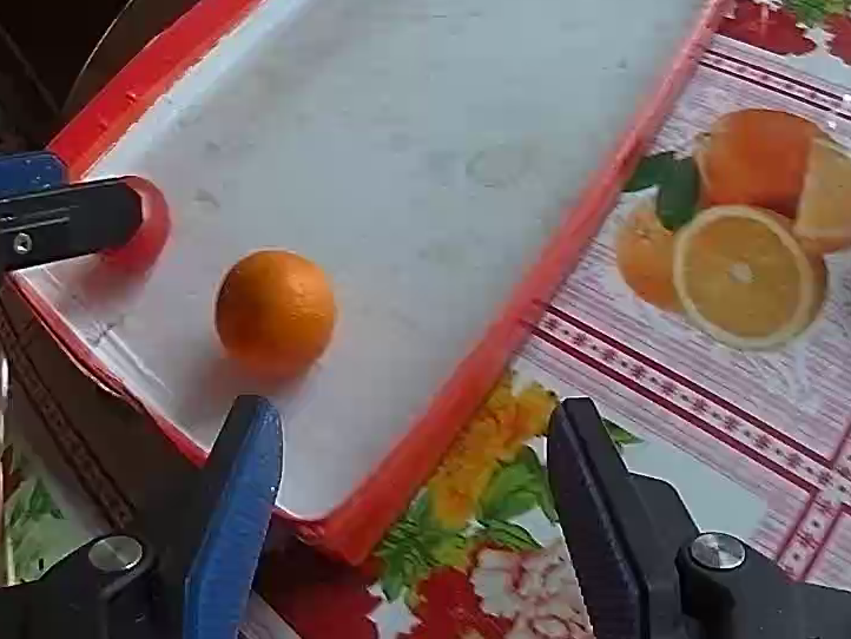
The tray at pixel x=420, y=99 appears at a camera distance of 270 mm.
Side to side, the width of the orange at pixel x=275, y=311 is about 33 mm.
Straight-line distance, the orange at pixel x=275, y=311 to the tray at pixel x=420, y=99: 115 mm.
